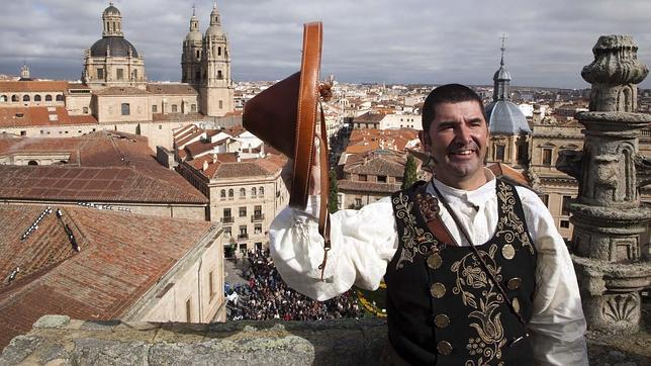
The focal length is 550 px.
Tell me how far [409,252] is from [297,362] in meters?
1.31

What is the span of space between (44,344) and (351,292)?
1824 cm

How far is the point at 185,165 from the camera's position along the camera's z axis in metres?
38.7

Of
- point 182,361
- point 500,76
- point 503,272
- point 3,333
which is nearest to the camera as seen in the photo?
point 503,272

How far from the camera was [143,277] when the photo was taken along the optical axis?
33.6 ft

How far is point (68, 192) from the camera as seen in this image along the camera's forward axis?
71.3ft

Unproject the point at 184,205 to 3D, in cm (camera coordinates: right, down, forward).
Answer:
(-576, 93, 2253)

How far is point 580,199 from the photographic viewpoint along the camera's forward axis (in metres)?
3.58

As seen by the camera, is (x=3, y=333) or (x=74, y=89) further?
(x=74, y=89)

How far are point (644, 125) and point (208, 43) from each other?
244ft

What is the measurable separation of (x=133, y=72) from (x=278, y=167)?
4722 cm

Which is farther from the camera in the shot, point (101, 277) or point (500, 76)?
point (500, 76)

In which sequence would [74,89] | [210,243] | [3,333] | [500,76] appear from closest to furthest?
1. [3,333]
2. [210,243]
3. [500,76]
4. [74,89]

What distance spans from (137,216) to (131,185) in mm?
10102

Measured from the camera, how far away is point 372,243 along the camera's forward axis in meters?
2.34

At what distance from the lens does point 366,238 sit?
233cm

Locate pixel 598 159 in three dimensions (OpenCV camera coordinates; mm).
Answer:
(1714, -149, 3457)

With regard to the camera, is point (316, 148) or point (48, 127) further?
point (48, 127)

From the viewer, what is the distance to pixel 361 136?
60.8 meters

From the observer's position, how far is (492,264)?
241cm

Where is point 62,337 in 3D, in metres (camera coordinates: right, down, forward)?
(-1.71, 1.00, 3.57)

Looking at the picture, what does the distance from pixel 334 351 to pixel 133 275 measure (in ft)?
25.6

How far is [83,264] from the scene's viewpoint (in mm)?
10094
